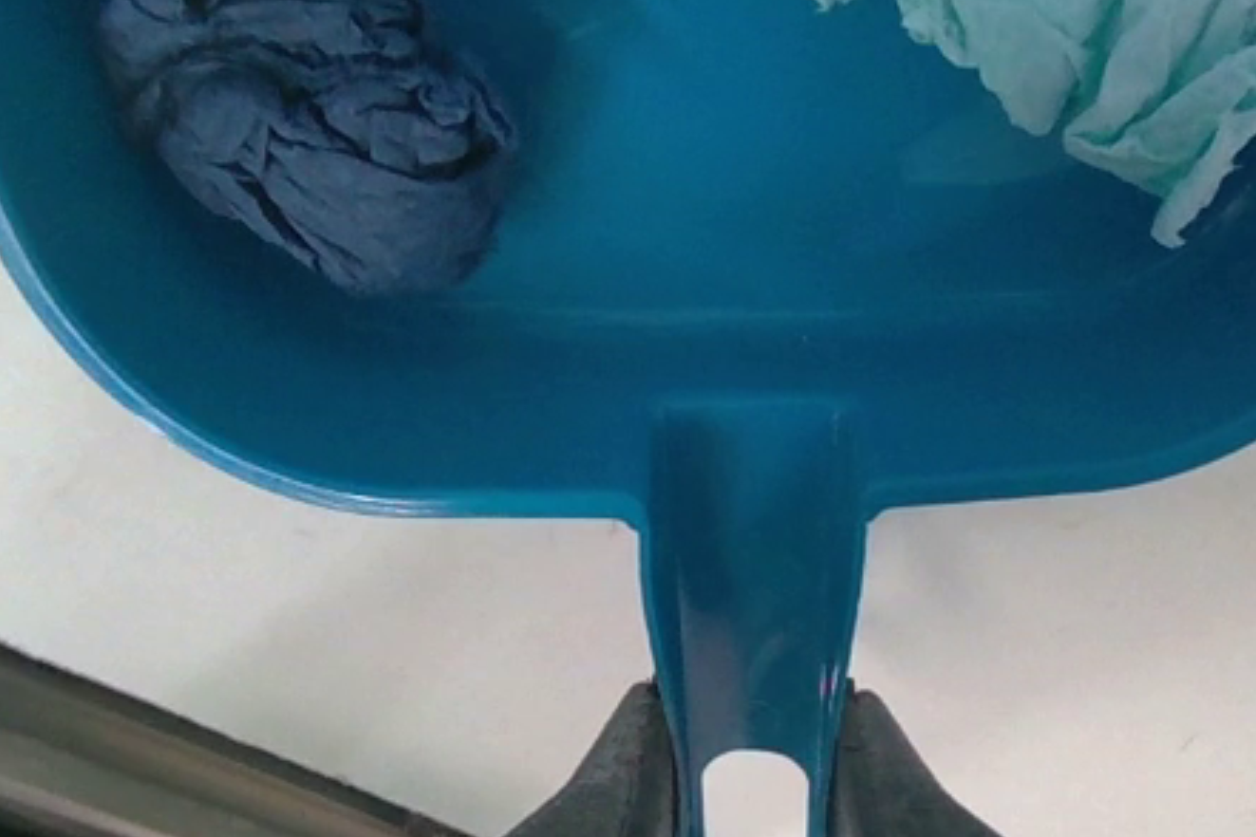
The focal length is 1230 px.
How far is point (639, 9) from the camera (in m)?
0.113
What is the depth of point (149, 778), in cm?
20.0
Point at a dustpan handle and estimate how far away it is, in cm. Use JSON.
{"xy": [756, 499], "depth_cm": 12.1}
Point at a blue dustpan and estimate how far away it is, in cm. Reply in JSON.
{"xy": [824, 314], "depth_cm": 13.0}
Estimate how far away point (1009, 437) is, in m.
0.113
